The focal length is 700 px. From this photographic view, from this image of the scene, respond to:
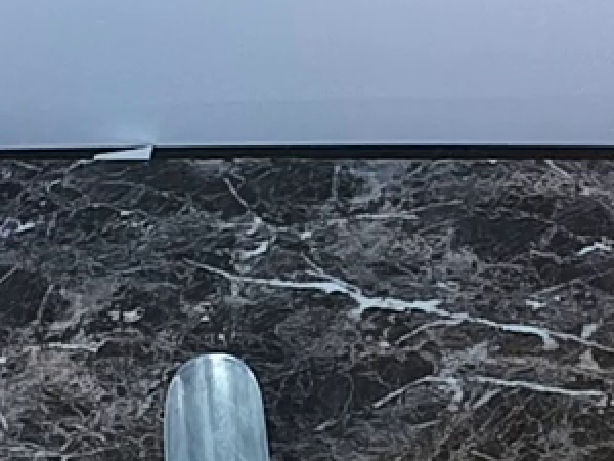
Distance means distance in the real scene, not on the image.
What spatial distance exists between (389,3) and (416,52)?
48 millimetres

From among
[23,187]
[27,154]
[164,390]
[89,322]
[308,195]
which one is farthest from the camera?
[27,154]

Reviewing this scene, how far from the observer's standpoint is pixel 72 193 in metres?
0.610

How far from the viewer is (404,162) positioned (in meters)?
0.574

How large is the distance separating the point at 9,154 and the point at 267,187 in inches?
12.01

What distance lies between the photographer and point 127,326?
1.645 feet

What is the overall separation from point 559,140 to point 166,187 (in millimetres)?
344

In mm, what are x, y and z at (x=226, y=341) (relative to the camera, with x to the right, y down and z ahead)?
(-56, 77, 483)

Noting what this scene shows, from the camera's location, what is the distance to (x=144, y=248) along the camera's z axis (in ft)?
1.809

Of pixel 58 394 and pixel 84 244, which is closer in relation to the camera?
pixel 58 394

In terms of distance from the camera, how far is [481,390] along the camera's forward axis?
1.414ft

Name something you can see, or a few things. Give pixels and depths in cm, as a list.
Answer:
- metal scoop (217,455): 37.8 cm

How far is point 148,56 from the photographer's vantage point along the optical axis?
0.583 m

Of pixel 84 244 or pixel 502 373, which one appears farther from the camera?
pixel 84 244

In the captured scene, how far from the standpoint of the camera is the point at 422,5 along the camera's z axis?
50.7 cm

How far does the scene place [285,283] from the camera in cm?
51.1

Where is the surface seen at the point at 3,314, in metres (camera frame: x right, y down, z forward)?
(-0.242, 0.070, 0.524)

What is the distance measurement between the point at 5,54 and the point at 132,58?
5.24 inches
